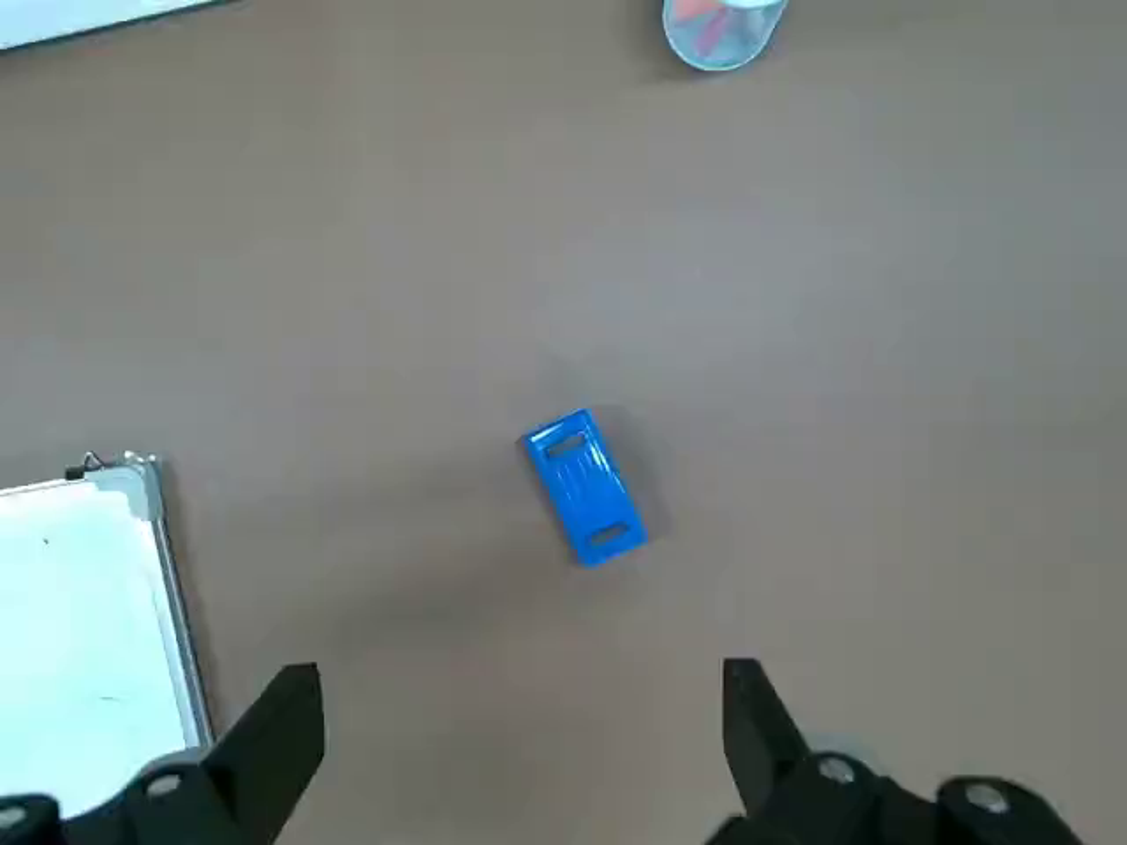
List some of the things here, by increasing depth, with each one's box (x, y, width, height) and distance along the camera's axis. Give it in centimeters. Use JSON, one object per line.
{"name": "blue toy car", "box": [523, 410, 123, 157], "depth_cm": 49.2}
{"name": "small whiteboard", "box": [0, 458, 211, 359], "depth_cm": 54.2}

